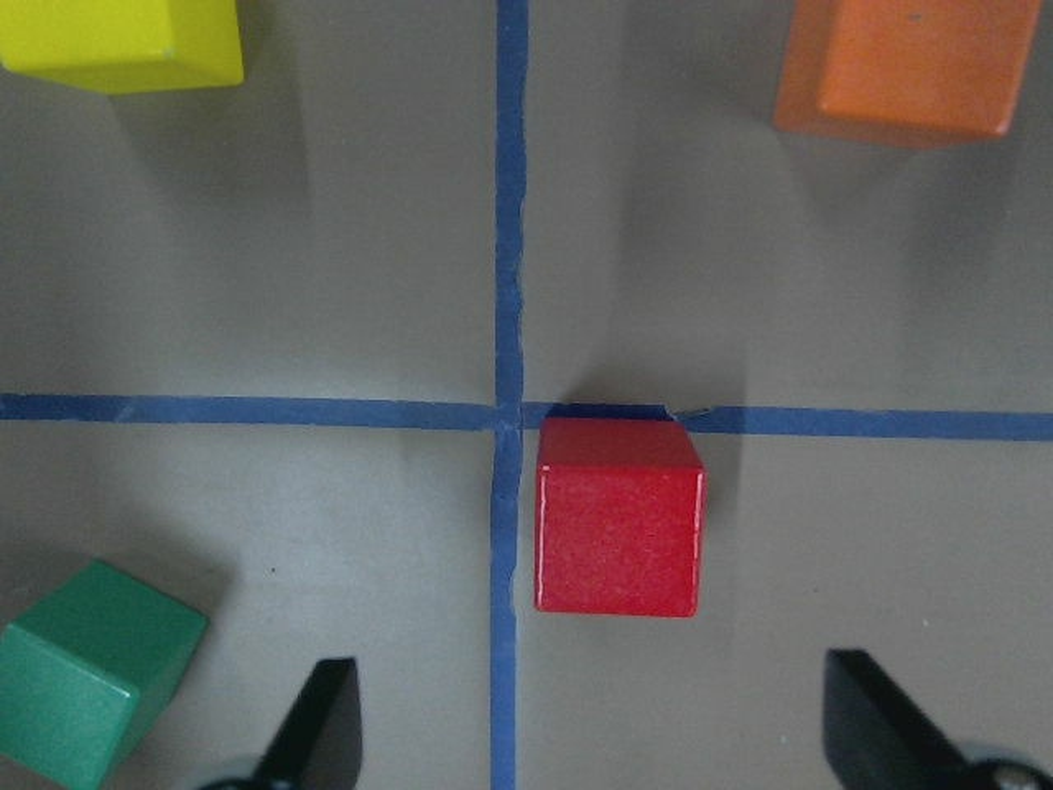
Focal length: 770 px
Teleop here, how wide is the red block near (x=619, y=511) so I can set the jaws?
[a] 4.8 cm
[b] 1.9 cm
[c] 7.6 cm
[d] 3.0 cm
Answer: [a] 4.8 cm
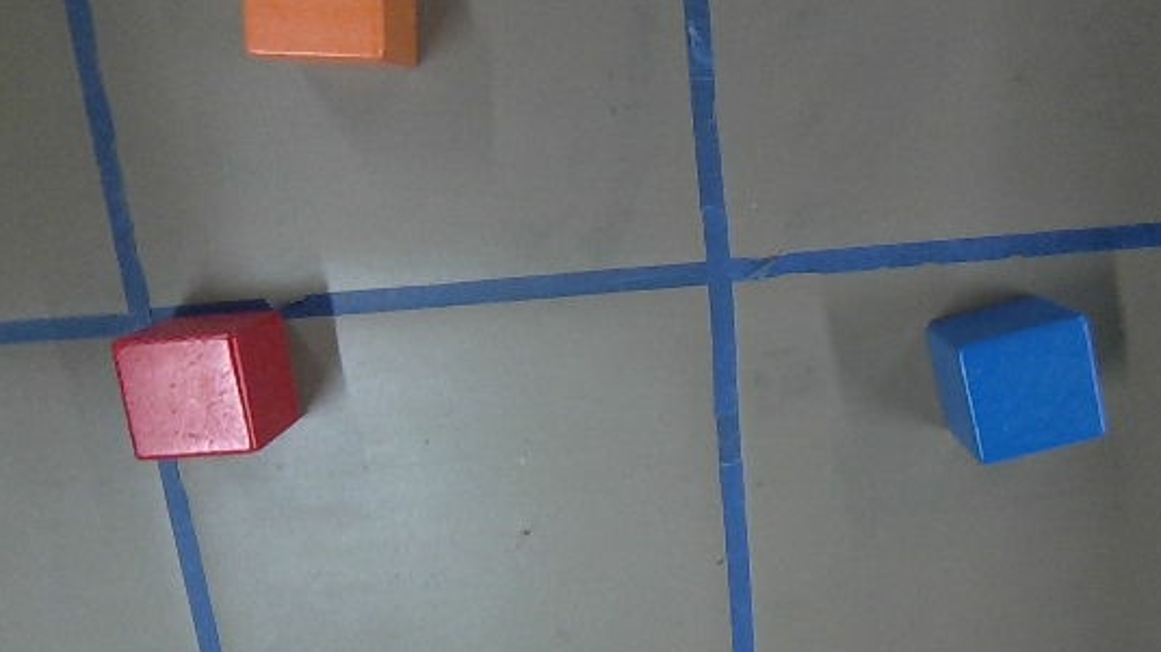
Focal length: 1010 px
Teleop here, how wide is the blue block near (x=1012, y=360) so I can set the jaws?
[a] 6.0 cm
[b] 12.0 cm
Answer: [a] 6.0 cm
